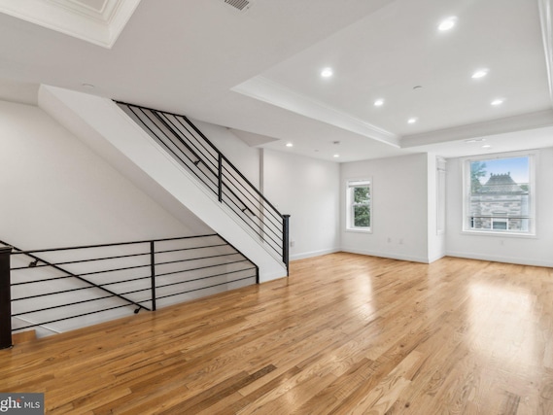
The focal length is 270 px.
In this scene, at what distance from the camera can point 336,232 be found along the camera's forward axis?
778 cm

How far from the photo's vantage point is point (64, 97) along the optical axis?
2991 mm

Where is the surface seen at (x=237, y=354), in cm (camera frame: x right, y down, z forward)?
(-34, 132, 247)

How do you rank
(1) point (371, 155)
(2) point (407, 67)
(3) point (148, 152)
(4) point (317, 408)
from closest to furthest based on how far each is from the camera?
(4) point (317, 408)
(2) point (407, 67)
(3) point (148, 152)
(1) point (371, 155)

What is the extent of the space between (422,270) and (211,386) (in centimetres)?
482

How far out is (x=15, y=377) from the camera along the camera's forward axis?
2187 millimetres

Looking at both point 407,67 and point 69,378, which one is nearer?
point 69,378

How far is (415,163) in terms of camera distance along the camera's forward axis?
630cm

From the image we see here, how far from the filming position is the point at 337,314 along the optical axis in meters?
3.31

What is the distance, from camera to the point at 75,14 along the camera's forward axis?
206 centimetres

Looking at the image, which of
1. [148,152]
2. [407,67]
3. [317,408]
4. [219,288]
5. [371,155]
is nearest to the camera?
[317,408]

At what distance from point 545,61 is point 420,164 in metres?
3.69

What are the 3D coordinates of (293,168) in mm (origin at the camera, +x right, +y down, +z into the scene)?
(409, -935, 6575)

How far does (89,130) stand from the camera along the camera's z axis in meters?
3.26

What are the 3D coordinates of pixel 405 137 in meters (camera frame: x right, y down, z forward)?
(2.72, -1.47, 5.63)

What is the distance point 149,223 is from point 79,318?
5.25ft

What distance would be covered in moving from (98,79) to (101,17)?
29.7 inches

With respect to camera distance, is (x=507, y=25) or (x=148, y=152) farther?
(x=148, y=152)

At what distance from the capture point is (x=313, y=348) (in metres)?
2.54

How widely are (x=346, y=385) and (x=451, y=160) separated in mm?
6689

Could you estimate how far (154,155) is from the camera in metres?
3.44

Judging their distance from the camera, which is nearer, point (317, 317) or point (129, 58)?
point (129, 58)

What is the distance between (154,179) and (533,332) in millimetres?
4543
